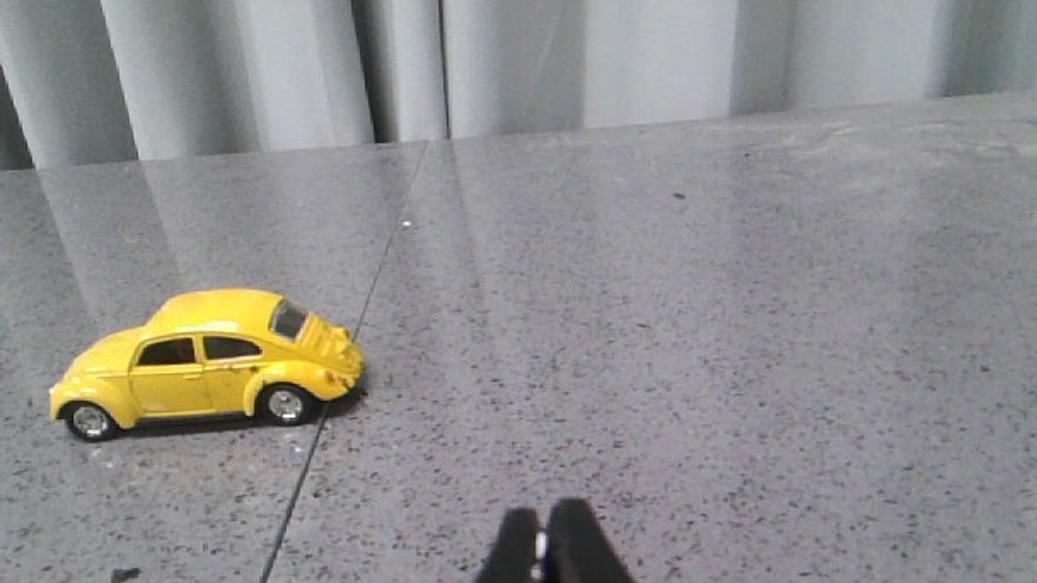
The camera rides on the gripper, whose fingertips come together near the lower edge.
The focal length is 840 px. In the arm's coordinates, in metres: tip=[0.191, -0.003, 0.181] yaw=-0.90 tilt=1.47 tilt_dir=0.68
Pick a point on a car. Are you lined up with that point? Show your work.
Car: pixel (236, 350)
Spot straight below the gripper: below the picture
Offset right in the picture ≈ -0.115 m
Offset up in the picture ≈ 0.169 m
Picture right, in the arm's axes = (cos(yaw), sin(yaw)) = (cos(-0.90), sin(-0.90)) = (0.622, -0.783)
Picture up, in the arm's axes = (-sin(yaw), cos(yaw)) = (0.783, 0.622)
Move = offset right × picture right + offset up × picture up = -0.115 × (0.622, -0.783) + 0.169 × (0.783, 0.622) = (0.061, 0.195) m
Target = tip + move = (0.191, -0.003) + (0.061, 0.195) = (0.252, 0.192) m
Distance to move = √(0.061² + 0.195²) = 0.204 m
Lined up (within 0.02 m)? 0.204 ≥ 0.02, so no
